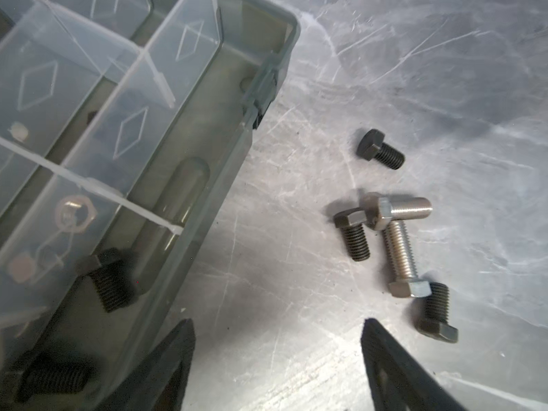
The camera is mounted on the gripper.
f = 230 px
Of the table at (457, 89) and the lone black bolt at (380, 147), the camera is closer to the lone black bolt.
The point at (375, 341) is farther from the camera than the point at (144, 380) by 22 mm.
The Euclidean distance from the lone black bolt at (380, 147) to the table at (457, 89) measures 119 mm.
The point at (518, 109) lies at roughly 211 mm from the camera.
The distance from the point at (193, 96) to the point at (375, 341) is 193 mm.
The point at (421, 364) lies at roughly 162 mm from the camera.
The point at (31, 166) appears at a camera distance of 159 mm.
